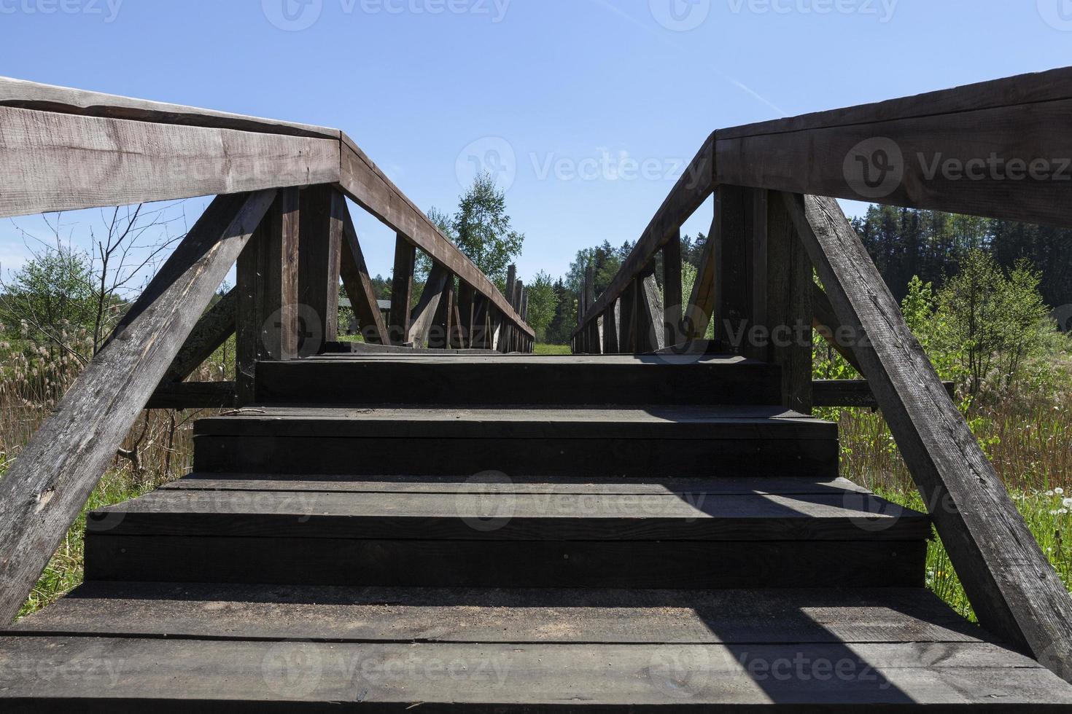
Prompt: Would you say the wooden beam at x=789, y=306 is wider than 0.2 m?
A: No B: Yes
Response: A

Prompt: Check which of the wooden plank at x=517, y=561 and the wooden beam at x=789, y=306 is farther from the camera.
A: the wooden plank B: the wooden beam
Response: B

Prompt: Judging from the image, how far is the wooden beam at x=789, y=306 from the weathered wood plank at x=269, y=293?
A: 4.3 m B: 7.2 m C: 2.6 m D: 1.5 m
Response: D

Prompt: Please tell me how long the wooden plank at x=517, y=561 is.
A: 1.7 m B: 3.2 m C: 0.5 m D: 0.9 m
Response: A

Prompt: Need to know how long the wooden step at x=510, y=538 is before moving on.
A: 2.4 m B: 1.7 m
Response: B

